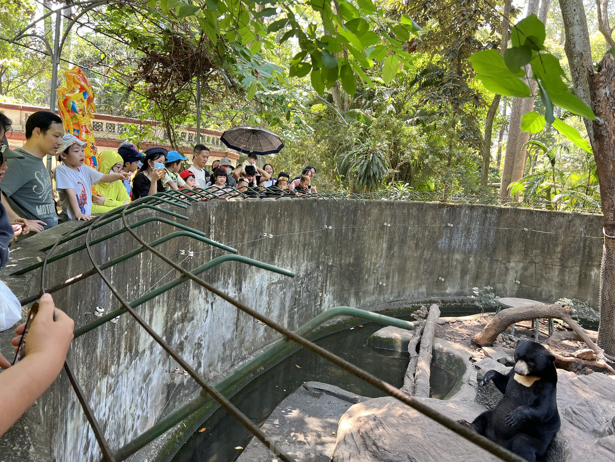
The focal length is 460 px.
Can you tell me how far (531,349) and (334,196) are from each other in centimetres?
526

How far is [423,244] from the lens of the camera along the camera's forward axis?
10642 millimetres

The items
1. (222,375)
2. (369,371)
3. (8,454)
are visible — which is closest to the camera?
(8,454)

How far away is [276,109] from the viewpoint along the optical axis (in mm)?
6332

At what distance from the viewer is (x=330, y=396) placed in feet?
18.2

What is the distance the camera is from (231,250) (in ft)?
4.23

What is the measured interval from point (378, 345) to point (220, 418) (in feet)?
11.0

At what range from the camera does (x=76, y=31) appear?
6339 millimetres

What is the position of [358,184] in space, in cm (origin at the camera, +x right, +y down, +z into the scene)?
(136, -125, 1224)

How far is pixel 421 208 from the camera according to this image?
10439mm

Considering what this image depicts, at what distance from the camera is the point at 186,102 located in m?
7.87

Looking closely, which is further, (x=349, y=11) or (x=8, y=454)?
(x=349, y=11)

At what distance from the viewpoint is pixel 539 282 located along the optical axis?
11104 millimetres

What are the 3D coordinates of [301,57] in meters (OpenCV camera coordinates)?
(-0.02, -0.67, 1.76)

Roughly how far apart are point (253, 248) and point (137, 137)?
15.4 feet

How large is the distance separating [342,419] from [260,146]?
5.23 m

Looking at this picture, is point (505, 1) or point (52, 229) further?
point (505, 1)

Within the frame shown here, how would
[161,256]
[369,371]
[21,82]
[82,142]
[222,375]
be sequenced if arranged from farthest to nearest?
[21,82] > [369,371] > [222,375] > [82,142] > [161,256]

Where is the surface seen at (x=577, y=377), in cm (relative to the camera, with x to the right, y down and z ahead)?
(301, 163, 509)

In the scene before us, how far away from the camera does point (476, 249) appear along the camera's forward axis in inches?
443

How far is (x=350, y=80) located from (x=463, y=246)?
10219 mm

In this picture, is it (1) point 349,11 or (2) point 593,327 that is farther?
(2) point 593,327

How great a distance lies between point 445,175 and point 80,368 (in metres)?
12.7
